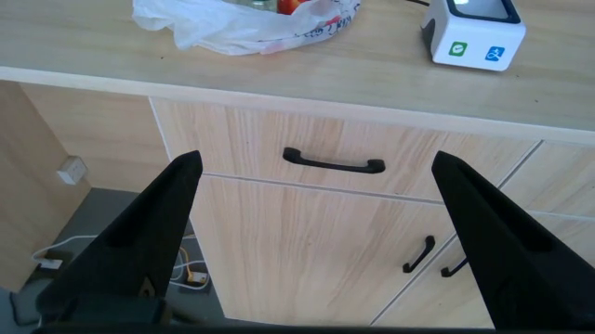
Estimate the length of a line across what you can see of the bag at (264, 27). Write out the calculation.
Actual size ≈ 23.7 cm
Endpoints: (143, 27), (342, 27)
Size in pixels = 342 − 143 = 199 px
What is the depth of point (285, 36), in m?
0.355
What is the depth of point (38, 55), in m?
0.350
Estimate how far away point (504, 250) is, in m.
0.088
